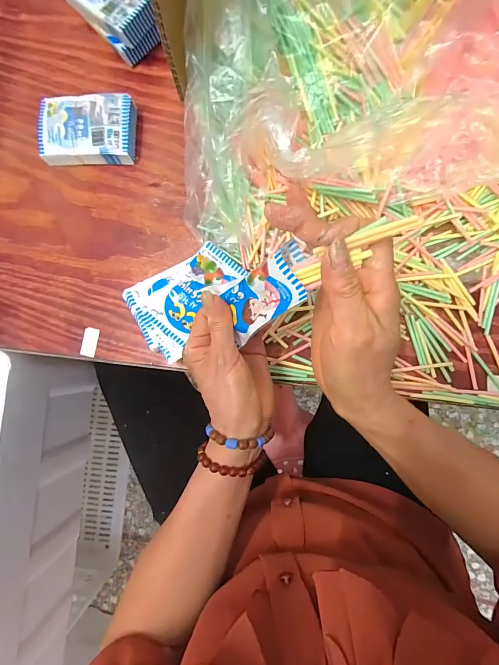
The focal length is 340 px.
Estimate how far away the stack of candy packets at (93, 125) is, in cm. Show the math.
Edges: (37, 129), (136, 129)
Actual size: about 11.5 cm
Apparent size = 136 - 37 = 99 px
Distance = focal length * actual size / apparent size = 340 * 11.5 / 99 = 39.5 cm
